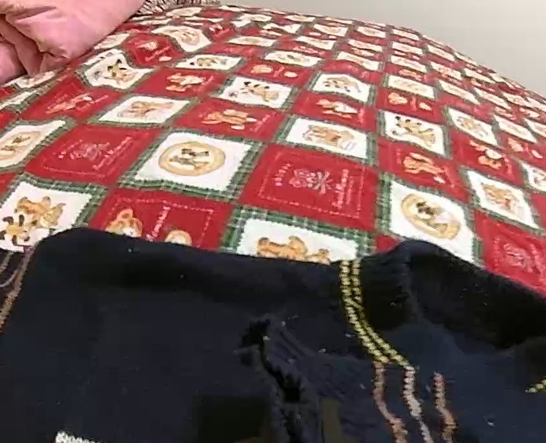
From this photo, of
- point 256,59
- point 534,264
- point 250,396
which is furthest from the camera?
point 256,59

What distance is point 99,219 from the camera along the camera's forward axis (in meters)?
0.250

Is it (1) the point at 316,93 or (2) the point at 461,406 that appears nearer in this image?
(2) the point at 461,406

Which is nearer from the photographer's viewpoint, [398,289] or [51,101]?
[398,289]

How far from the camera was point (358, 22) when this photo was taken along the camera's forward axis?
103.8 cm

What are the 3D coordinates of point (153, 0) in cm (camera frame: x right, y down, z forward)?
(-31.6, -60.5, 89.3)

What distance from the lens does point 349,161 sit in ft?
1.095

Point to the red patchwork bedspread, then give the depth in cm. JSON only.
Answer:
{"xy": [311, 130], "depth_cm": 37.8}

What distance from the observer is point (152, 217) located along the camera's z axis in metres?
0.253

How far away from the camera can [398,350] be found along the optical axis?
0.612ft

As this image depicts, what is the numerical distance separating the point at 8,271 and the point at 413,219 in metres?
0.284

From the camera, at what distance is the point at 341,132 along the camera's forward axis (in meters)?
0.385

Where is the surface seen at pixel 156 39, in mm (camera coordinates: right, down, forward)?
(-200, -323, 607)

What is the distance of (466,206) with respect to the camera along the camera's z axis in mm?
329

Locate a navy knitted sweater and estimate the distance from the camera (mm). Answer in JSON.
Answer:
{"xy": [119, 322], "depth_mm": 180}

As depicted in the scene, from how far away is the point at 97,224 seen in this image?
0.247m

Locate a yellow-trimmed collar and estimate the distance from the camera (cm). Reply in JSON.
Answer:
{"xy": [471, 303], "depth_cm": 20.2}

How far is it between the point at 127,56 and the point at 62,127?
0.203 meters

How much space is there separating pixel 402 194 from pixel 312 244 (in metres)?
0.109

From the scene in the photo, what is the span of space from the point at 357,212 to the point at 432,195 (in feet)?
0.293
